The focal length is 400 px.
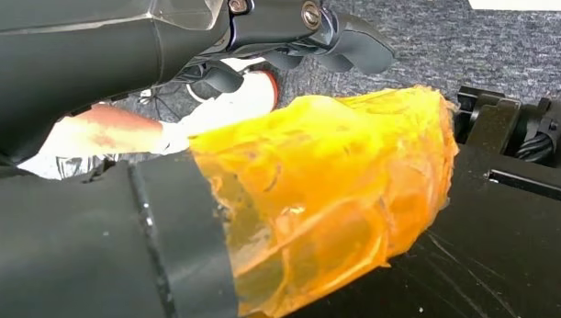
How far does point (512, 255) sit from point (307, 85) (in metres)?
0.57

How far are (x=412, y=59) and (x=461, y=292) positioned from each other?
1.694ft

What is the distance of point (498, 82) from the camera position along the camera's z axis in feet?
1.61

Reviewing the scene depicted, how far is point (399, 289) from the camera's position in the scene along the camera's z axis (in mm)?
91

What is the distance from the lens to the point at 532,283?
0.09 meters

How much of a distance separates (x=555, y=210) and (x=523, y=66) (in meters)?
0.44

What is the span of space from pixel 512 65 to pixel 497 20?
0.06 m

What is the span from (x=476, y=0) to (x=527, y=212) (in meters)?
0.47

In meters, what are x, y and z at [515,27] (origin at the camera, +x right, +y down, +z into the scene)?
(0.289, -0.162, 0.484)

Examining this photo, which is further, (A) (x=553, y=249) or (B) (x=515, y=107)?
(B) (x=515, y=107)

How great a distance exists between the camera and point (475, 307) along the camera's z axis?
85 millimetres

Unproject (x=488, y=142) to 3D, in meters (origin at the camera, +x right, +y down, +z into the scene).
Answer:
(0.081, -0.006, 0.153)

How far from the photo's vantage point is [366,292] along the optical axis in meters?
0.09

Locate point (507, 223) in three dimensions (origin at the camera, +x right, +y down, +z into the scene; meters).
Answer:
(0.063, 0.018, 0.108)

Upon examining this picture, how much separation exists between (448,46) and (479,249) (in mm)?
493

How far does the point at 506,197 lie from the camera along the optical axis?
0.12 metres

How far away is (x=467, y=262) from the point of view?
3.79 inches

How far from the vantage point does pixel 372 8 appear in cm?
59.5

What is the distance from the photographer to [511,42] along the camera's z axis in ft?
1.59
